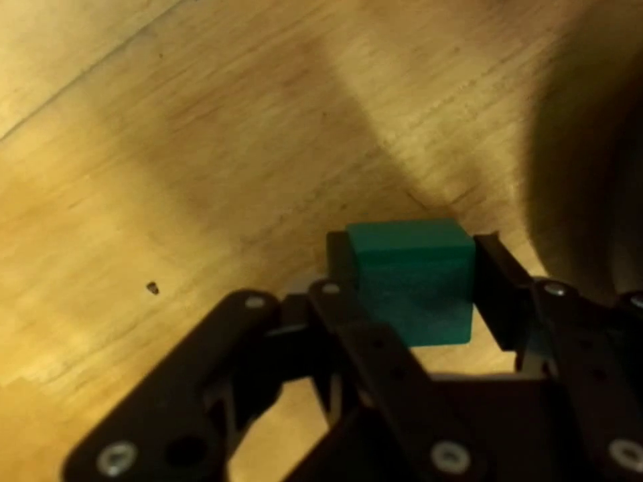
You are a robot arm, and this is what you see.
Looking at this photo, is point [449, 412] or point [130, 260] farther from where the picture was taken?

Point [130, 260]

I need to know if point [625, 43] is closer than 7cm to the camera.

Nope

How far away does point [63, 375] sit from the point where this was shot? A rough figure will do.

22cm

